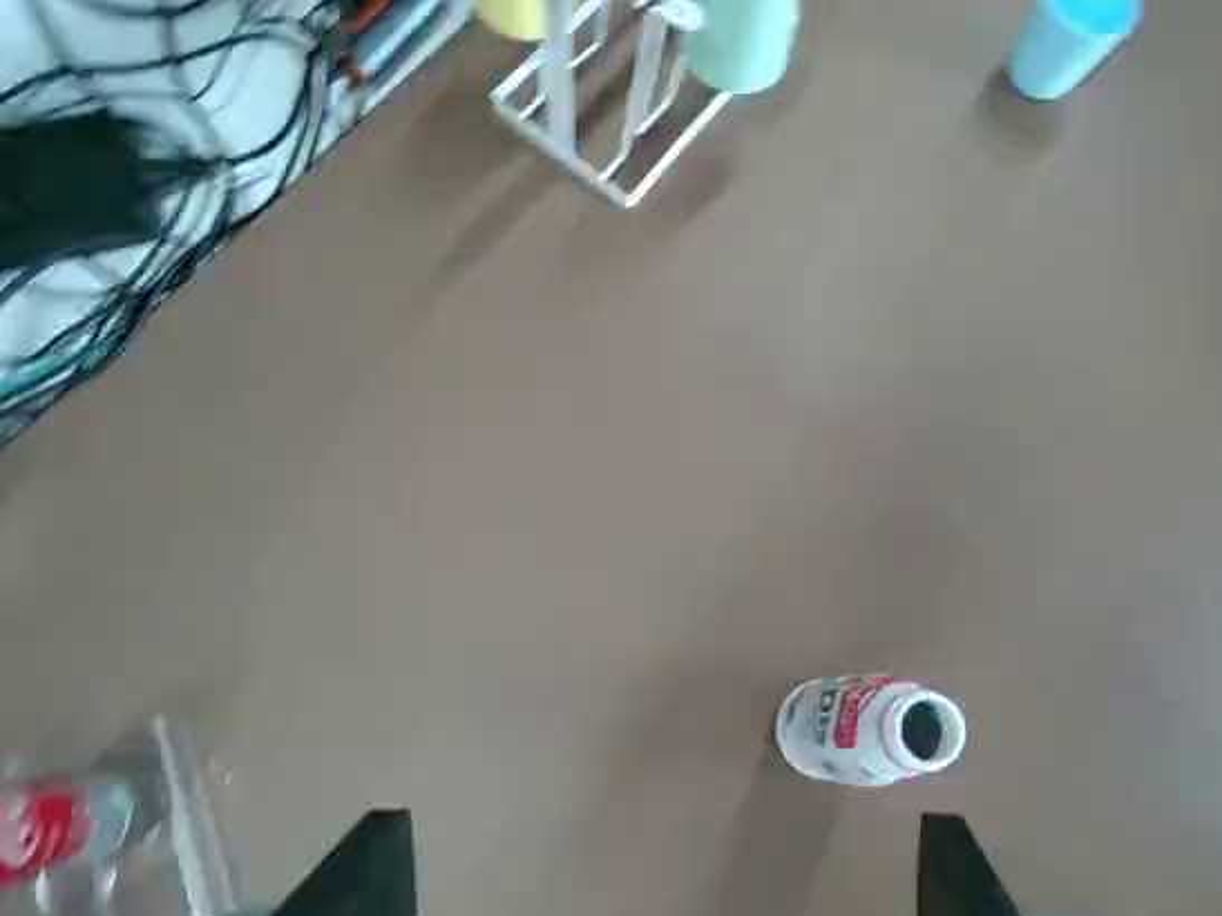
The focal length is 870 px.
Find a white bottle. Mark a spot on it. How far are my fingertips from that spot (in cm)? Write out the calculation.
Where the fingertips would meet: at (673, 827), depth ≈ 15.6 cm
White bottle: at (845, 729), depth ≈ 46.0 cm
Forward = object depth − fingertip depth = 46.0 − 15.6 = 30.4 cm
Right of the fingertips ≈ 7.5 cm
Down from the fingertips ≈ 4.7 cm
Straight-line distance = √(forward² + right² + down²) = √(30.4² + 7.5² + 4.7²) = 31.7 cm
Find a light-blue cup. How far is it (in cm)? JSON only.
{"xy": [1075, 32], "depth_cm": 66.2}
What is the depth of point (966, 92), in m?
0.728
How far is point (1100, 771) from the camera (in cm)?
62.7
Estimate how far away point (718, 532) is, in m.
0.618
